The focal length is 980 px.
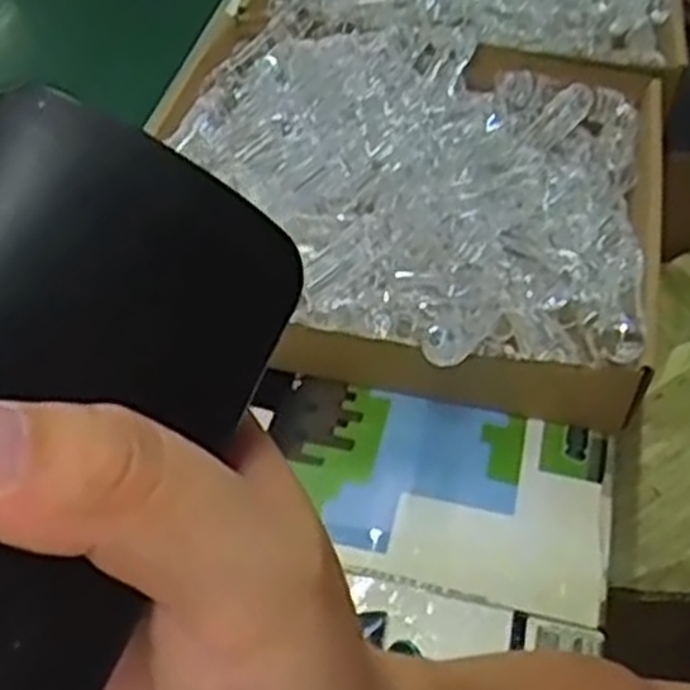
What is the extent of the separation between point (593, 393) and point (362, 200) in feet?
0.56

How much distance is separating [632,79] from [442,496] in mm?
348

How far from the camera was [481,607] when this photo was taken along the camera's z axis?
1.518ft

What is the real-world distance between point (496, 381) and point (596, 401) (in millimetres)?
54

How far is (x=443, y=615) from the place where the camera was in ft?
1.52

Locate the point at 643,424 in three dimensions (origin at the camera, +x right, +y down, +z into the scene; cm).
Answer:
(20.3, 5.4, 66.4)

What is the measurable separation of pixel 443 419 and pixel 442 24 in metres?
0.29

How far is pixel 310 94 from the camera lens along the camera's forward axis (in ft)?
1.91

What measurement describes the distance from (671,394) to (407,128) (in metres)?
0.26

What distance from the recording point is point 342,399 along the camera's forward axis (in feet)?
1.77

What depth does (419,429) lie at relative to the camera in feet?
1.72

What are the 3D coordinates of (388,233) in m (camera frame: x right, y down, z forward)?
(0.023, -0.060, 0.523)

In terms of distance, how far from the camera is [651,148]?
611 millimetres

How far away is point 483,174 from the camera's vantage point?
56.0cm

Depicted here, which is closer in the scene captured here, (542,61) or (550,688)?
(550,688)

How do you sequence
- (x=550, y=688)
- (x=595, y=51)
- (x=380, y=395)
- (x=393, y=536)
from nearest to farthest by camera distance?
(x=550, y=688)
(x=393, y=536)
(x=380, y=395)
(x=595, y=51)

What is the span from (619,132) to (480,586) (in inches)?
12.51

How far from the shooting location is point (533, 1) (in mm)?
717

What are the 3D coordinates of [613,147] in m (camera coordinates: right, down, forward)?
(0.167, -0.123, 0.604)

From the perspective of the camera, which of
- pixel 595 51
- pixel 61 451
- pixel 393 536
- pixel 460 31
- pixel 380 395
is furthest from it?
pixel 595 51

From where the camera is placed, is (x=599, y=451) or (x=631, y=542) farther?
(x=631, y=542)

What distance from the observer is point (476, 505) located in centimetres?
49.4
